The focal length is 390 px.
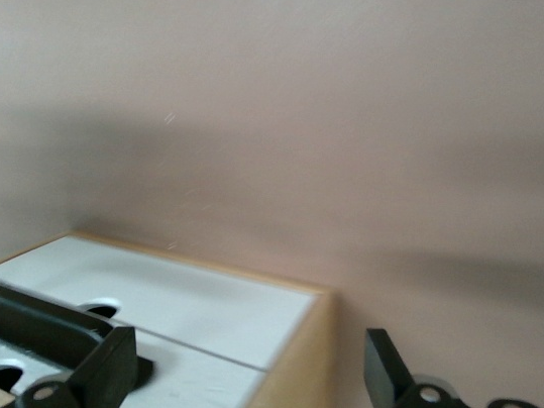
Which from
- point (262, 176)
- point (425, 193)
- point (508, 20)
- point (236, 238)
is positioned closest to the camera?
point (508, 20)

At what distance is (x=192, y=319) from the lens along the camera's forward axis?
0.977ft

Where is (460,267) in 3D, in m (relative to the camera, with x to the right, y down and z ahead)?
(0.142, 0.048, 0.291)

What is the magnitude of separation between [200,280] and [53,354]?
4.83 inches

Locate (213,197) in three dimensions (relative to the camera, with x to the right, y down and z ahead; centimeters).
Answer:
(-5.5, -0.6, 37.1)

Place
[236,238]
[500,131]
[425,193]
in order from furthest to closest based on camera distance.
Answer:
[236,238] → [425,193] → [500,131]

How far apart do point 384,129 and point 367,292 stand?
0.455 feet

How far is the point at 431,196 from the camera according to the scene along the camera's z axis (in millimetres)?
284

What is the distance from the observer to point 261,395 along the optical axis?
0.233m

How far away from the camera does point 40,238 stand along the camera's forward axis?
52.1 centimetres

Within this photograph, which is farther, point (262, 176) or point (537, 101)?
point (262, 176)

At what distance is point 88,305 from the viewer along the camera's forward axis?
31.8 cm

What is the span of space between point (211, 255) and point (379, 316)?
6.74 inches

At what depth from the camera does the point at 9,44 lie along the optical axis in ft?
1.407

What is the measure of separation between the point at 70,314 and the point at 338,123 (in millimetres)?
234

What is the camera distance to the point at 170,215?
1.324 feet

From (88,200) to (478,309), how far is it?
411mm

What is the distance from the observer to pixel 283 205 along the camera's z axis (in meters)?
0.341

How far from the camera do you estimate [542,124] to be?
0.239m

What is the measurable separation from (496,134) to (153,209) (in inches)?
12.53

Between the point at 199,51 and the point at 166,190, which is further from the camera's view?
the point at 166,190

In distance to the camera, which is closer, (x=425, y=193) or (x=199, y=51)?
(x=425, y=193)

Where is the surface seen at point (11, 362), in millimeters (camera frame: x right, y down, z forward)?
(-182, 111, 278)
